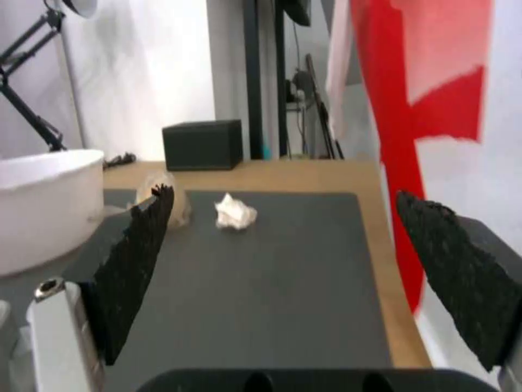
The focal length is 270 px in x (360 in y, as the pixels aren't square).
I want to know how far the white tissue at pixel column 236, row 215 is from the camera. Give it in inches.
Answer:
around 17.2 in
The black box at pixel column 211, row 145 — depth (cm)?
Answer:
around 72.4 cm
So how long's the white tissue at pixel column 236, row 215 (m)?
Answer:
around 0.067 m
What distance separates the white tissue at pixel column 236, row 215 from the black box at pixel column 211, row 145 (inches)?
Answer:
around 13.0 in
